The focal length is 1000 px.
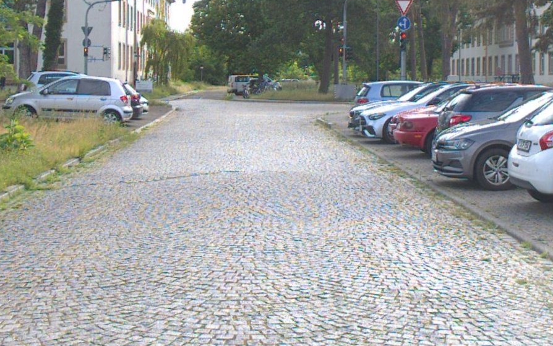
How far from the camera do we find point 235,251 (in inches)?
345

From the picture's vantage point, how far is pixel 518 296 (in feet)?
25.2

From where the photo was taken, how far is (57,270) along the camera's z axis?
816 centimetres

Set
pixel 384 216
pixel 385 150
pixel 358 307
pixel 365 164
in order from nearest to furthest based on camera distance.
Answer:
pixel 358 307 → pixel 384 216 → pixel 365 164 → pixel 385 150

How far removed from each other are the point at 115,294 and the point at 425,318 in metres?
2.19

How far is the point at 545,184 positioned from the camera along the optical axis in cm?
1210

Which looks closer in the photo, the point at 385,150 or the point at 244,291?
the point at 244,291

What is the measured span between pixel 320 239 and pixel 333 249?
0.58m

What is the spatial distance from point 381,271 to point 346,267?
0.95 feet

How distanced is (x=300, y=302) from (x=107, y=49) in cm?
6325

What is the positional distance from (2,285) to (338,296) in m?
2.54

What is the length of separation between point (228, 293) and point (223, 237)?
7.84ft

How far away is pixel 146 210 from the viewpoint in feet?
38.7

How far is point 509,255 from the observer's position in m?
9.35

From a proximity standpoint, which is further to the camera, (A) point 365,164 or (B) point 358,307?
(A) point 365,164

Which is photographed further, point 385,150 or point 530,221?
point 385,150

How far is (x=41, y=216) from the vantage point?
11.4 m

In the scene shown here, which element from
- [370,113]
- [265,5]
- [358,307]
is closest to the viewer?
[358,307]

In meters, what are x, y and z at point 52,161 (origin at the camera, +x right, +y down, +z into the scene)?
(-3.76, -0.18, 16.80)

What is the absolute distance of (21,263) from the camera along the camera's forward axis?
8.47 metres

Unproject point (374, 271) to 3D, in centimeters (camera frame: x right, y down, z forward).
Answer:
(79, 76, 820)

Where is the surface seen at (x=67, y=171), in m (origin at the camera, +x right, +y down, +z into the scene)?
(-3.53, -0.02, 16.85)

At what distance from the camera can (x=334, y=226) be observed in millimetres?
10601
